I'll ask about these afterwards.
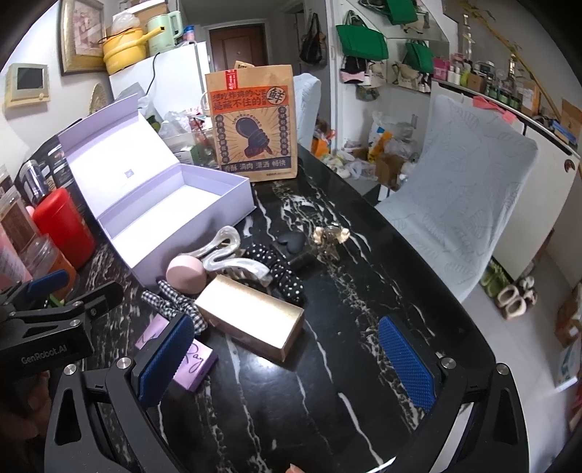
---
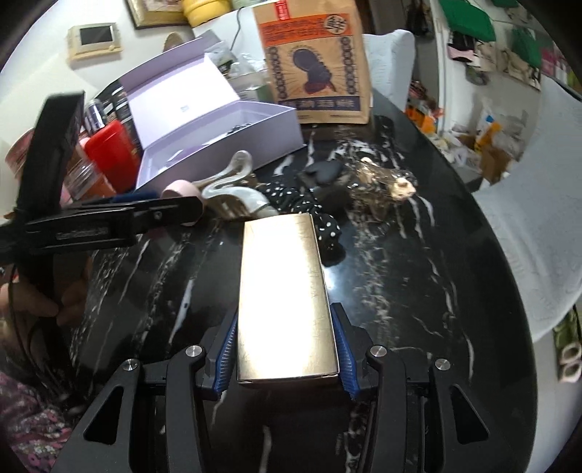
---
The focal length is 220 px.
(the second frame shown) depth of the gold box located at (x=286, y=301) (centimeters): 10.1
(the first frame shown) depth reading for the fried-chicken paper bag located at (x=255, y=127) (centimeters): 36.4
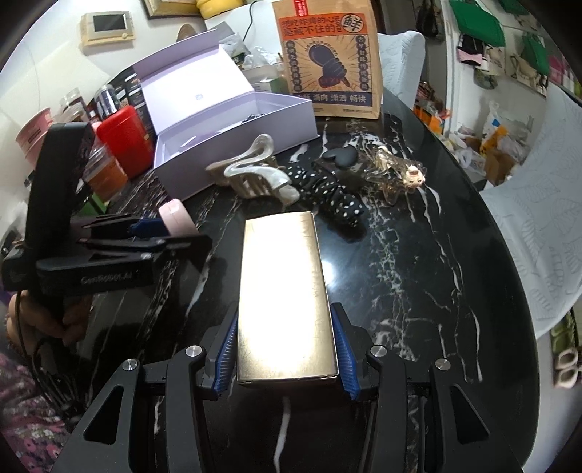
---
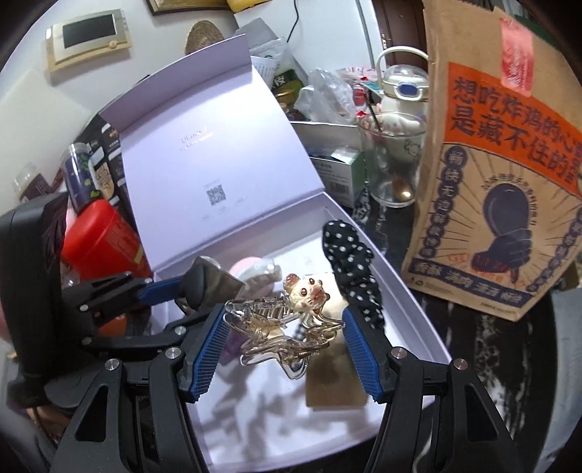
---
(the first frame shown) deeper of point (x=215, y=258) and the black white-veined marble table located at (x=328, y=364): point (x=215, y=258)
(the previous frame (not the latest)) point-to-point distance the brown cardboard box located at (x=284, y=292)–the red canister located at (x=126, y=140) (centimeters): 45.6
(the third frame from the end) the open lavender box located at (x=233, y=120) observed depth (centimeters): 40.5
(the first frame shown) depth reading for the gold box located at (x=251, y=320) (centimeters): 19.1
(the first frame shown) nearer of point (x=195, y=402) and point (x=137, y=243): point (x=195, y=402)
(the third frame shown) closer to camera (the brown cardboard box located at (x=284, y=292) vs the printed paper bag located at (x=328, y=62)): brown cardboard box
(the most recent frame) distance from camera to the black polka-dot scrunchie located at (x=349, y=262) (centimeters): 13.8
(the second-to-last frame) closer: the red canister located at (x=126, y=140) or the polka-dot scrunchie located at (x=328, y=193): polka-dot scrunchie
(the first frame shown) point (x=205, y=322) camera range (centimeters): 21.6
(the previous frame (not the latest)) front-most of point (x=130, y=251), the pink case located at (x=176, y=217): point (x=130, y=251)
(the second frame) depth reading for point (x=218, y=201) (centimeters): 19.2
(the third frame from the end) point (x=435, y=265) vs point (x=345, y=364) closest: point (x=345, y=364)
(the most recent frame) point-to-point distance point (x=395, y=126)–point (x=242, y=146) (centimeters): 20.9
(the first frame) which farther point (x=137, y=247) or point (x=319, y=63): point (x=319, y=63)
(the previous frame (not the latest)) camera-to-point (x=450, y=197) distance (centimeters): 17.3
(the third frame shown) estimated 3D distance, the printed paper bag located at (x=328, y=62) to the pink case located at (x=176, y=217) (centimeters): 32.4
